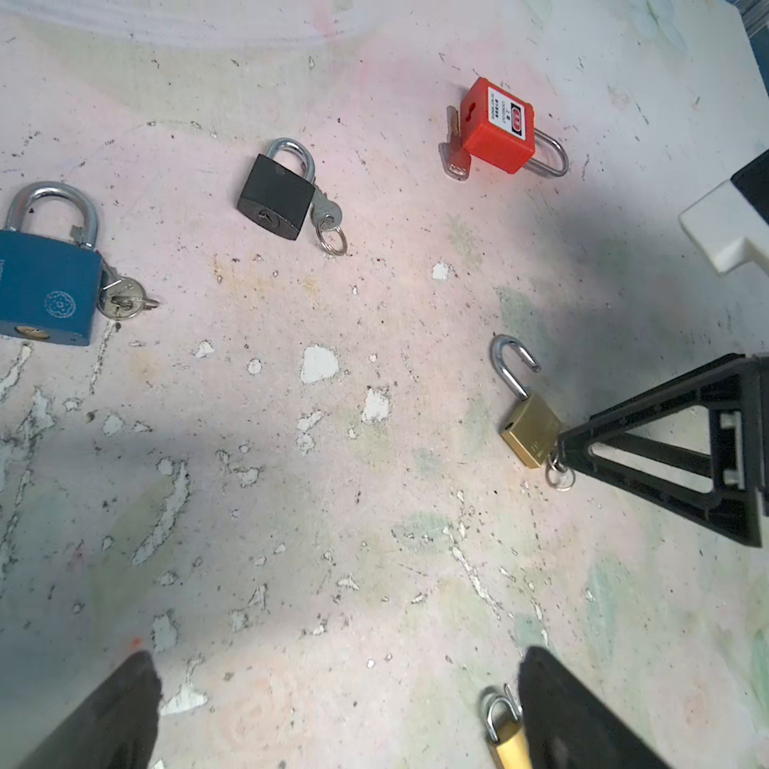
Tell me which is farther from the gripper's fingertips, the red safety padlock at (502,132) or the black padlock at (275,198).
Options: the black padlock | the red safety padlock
the red safety padlock
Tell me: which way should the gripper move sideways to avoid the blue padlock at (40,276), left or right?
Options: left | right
right
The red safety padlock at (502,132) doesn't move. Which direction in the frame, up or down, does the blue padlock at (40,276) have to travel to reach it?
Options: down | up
up
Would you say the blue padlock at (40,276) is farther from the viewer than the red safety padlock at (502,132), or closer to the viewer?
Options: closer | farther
closer
